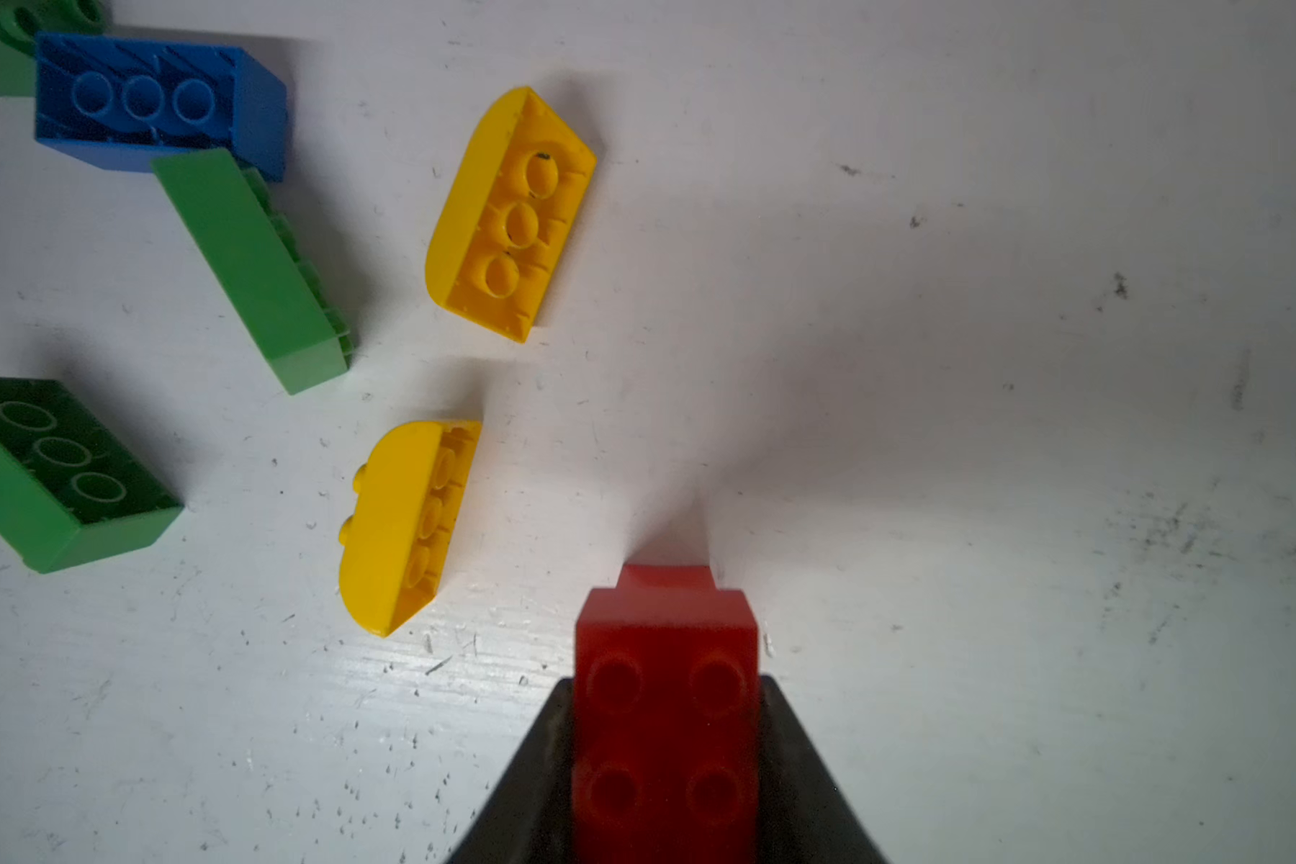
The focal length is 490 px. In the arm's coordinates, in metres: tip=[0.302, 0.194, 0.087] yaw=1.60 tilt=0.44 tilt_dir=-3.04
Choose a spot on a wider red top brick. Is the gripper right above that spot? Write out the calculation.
Wider red top brick: pixel (666, 718)
Spot straight below the gripper: (668, 703)
Offset right in the image: about 0.000 m
Offset up in the image: about 0.008 m (measured in the arm's xy plane; from this camera angle, the point appears below the landing spot)
Image right, in the arm's axes = (cos(yaw), sin(yaw)) = (cos(1.60), sin(1.60)) = (-0.029, 1.000)
Image up, in the arm's axes = (-sin(yaw), cos(yaw)) = (-1.000, -0.029)
Move = offset right * image right + offset up * image up = 0.000 * (-0.029, 1.000) + 0.008 * (-1.000, -0.029) = (-0.008, 0.000) m
Goal = tip + move = (0.302, 0.194) + (-0.008, 0.000) = (0.294, 0.194) m
Length of the move = sqrt((-0.008)^2 + 0.000^2) = 0.008 m
Lined up (within 0.02 m)? 0.008 < 0.02, so yes
